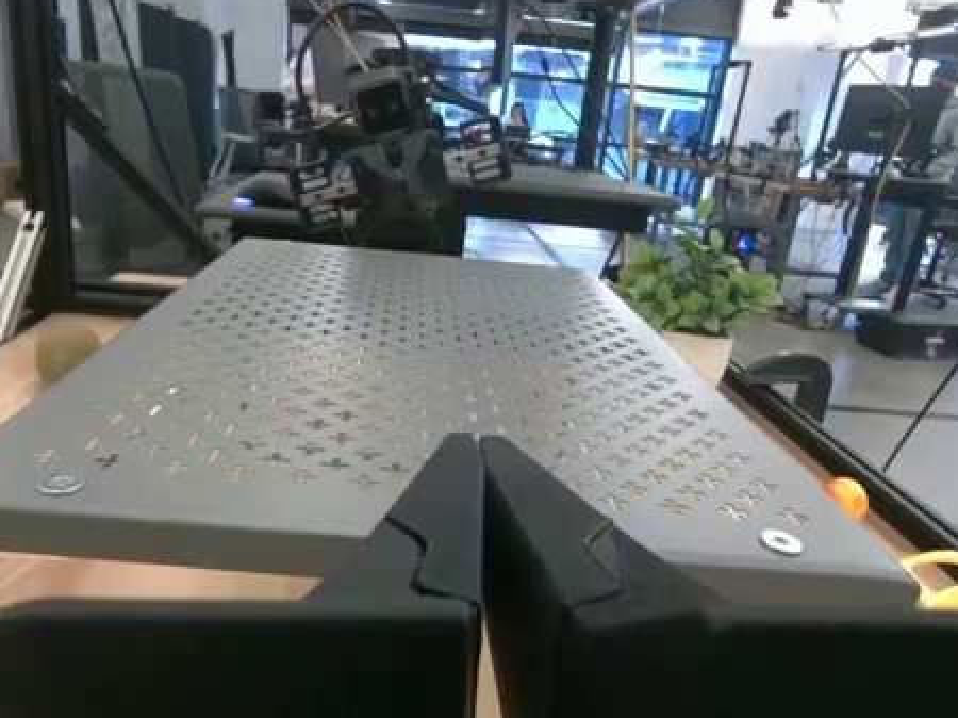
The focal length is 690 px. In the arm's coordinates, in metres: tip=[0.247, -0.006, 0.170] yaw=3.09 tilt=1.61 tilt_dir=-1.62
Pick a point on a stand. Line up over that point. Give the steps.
Stand: pixel (384, 361)
Spot straight below the gripper: (457, 661)
Offset right in the picture ≈ -0.021 m
Offset up in the picture ≈ 0.147 m
Picture right, in the arm's axes = (cos(yaw), sin(yaw)) = (cos(3.09), sin(3.09)) = (-0.999, 0.052)
Picture up, in the arm's axes = (-sin(yaw), cos(yaw)) = (-0.052, -0.999)
Move = offset right × picture right + offset up × picture up = -0.021 × (-0.999, 0.052) + 0.147 × (-0.052, -0.999) = (0.013, -0.148) m
Target = tip + move = (0.247, -0.006) + (0.013, -0.148) = (0.260, -0.154) m
Distance to move = √(0.013² + (-0.148)²) = 0.149 m
Lined up before moving (within 0.02 m)? 0.149 ≥ 0.02, so no
